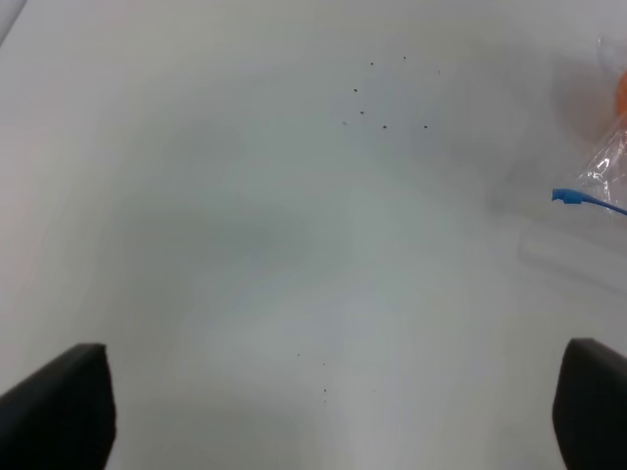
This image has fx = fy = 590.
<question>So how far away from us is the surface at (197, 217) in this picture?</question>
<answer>42.2 centimeters</answer>
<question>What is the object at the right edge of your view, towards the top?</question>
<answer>It looks like a clear plastic bag with a blue strip along its edge and something orange in it.</answer>
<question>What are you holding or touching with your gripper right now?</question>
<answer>Nothing that can be seen.</answer>
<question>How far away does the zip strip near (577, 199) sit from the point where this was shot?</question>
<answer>43.8 centimeters</answer>
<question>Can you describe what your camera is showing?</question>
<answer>A mostly bare, pale grey-white surface with small dark specks, part of a clear plastic bag with a blue strip and something orange at the right edge, and two dark gripper fingers at the lower corners.</answer>
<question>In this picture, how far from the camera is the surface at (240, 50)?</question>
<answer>52.2 centimeters</answer>
